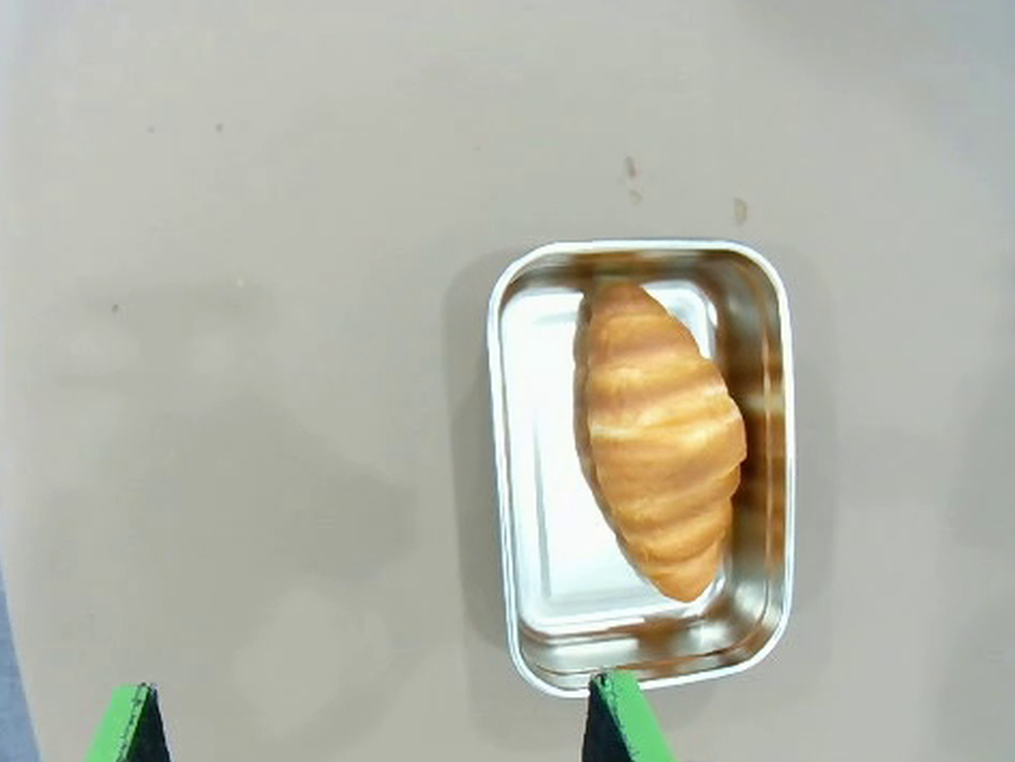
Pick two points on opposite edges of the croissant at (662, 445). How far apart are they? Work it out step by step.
True span ≈ 13.4 cm
Edge pixels: (588, 296), (720, 559)
Apparent span = sqrt((720 - 588)^2 + (559 - 296)^2) = 294 px
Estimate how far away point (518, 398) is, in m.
0.350
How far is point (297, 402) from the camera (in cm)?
35.0
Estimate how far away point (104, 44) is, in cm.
31.5
